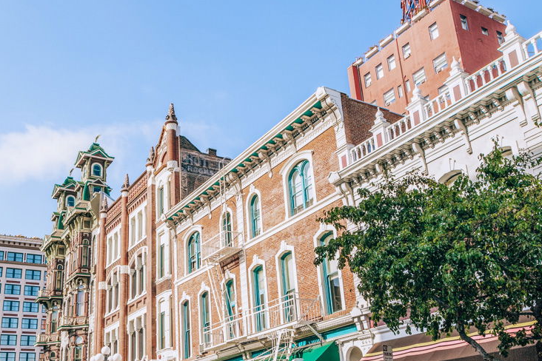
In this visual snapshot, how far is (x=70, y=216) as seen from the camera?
44647mm

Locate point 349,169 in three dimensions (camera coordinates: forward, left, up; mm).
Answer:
(20152, -2649, 344)

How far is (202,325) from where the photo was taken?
1090 inches

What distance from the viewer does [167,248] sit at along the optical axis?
1267 inches

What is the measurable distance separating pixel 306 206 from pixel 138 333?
1632 cm

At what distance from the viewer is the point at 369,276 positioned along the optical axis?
468 inches

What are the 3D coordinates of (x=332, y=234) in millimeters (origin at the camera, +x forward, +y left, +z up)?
(20630, -2147, -1920)

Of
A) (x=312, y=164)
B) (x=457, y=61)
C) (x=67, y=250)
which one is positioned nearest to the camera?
(x=457, y=61)

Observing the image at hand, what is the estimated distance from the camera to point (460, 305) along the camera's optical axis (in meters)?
10.9

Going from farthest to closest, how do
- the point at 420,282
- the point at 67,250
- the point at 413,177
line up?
the point at 67,250 > the point at 413,177 > the point at 420,282

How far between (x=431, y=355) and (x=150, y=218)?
21908 millimetres

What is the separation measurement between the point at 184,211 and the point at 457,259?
22.0 metres

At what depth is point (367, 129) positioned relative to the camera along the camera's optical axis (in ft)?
74.3

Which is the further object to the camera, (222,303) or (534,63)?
(222,303)

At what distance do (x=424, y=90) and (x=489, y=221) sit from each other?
35039mm

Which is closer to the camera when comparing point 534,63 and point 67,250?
point 534,63

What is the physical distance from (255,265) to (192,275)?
5862 millimetres

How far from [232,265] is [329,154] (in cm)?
732

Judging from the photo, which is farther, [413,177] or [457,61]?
[457,61]

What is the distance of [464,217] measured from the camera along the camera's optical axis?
11158 mm

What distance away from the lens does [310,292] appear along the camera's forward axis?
2149 cm

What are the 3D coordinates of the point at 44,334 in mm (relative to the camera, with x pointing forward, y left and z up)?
(47901, 19236, -13118)

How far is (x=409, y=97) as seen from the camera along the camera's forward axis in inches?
1807
